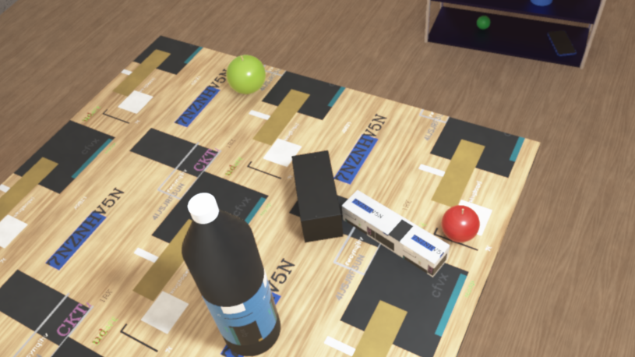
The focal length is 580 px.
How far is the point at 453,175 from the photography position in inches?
40.16

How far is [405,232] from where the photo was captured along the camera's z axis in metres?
0.904

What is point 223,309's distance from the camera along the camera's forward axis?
0.726 metres

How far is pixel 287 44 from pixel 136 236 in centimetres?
180.7

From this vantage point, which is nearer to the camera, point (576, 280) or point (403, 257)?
point (403, 257)

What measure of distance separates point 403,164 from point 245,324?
43.8 centimetres

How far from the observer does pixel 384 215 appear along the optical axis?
928 millimetres

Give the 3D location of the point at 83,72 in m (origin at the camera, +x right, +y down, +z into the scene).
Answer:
(-1.078, -0.487, 2.648)

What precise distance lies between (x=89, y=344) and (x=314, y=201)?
16.09 inches

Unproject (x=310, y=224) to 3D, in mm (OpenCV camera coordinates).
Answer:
(-11, 73, 919)

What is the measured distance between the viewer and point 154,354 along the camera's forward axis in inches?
33.65

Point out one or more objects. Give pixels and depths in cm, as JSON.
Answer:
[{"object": "bottle", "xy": [231, 277], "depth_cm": 67.2}, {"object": "box", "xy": [317, 196], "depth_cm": 93.6}]

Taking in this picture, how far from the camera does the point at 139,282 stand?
0.937m

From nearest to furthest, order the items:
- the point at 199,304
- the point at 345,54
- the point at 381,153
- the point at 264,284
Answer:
the point at 264,284 → the point at 199,304 → the point at 381,153 → the point at 345,54

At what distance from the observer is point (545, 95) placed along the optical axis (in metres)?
2.281

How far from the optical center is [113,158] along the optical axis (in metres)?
1.124

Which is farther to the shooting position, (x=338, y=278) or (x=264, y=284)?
(x=338, y=278)

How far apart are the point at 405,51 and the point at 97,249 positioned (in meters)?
1.853
